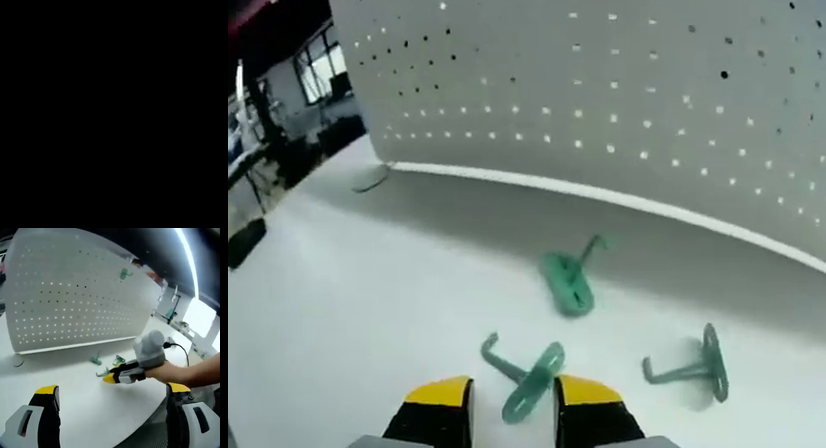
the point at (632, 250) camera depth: 179 mm.
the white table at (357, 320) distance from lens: 149 mm.
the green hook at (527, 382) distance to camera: 112 mm.
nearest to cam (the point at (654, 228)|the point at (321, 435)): The point at (321, 435).
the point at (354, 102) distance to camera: 1881 mm.
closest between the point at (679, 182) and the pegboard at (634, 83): The pegboard at (634, 83).
